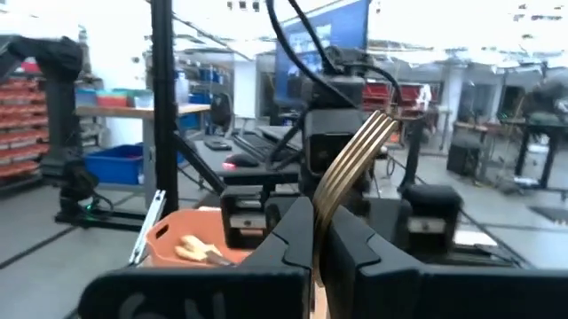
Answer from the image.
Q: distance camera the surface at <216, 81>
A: 453.8 centimeters
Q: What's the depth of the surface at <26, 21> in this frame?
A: 325.9 centimeters
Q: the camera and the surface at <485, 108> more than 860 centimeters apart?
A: No
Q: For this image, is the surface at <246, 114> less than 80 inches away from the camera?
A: No
